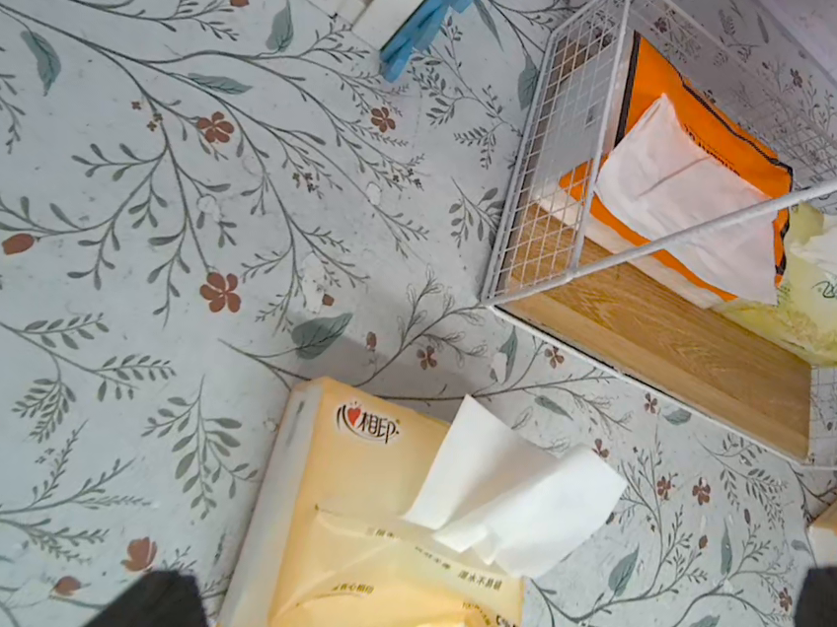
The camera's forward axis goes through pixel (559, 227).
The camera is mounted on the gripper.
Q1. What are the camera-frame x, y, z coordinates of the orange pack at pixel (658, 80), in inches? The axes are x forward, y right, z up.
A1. (14.8, 3.1, 3.1)

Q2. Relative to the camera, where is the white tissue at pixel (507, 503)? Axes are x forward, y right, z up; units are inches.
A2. (10.6, -0.2, -4.1)

